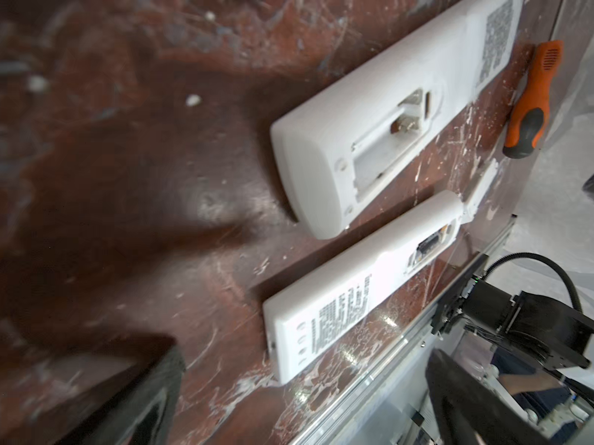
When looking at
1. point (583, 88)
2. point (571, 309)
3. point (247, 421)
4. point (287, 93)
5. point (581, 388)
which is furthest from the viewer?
point (583, 88)

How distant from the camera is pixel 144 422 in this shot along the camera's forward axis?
0.261 ft

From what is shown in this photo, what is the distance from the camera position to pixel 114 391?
0.087 metres

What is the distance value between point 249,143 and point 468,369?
3.144 ft

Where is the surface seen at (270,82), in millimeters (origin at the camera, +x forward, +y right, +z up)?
(83, -9, 44)

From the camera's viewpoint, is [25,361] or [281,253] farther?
[281,253]

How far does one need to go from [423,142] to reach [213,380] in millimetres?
148

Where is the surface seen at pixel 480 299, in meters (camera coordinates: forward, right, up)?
(0.400, 0.299, -0.117)

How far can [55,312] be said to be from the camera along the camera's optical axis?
0.068 meters

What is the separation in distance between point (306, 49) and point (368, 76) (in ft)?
0.080

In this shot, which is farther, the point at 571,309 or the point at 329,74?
the point at 571,309

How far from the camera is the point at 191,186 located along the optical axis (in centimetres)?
7.9

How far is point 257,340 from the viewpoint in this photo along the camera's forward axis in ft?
0.424

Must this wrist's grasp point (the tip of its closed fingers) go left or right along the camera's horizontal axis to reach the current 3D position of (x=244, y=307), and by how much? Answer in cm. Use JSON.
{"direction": "left", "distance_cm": 2.5}

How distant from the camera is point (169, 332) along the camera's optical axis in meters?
0.093

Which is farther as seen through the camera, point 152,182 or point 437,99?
point 437,99

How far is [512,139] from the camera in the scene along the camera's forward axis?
263 mm

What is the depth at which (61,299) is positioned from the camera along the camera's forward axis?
0.222 feet

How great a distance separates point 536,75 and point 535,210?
0.475 metres

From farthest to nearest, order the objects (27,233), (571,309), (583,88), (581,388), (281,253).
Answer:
(583,88), (581,388), (571,309), (281,253), (27,233)

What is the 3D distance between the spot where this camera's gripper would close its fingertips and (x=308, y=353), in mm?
40

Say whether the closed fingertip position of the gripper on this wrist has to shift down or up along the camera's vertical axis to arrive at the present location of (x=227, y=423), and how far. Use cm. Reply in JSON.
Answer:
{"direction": "down", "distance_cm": 5.3}

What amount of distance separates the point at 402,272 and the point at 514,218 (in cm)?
62.7

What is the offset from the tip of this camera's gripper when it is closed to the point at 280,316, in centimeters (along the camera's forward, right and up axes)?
(1.7, -0.9, 1.2)

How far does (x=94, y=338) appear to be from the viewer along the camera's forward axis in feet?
0.251

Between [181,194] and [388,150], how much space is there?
3.43 inches

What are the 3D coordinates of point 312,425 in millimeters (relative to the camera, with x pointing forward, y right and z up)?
(223, 14, -169)
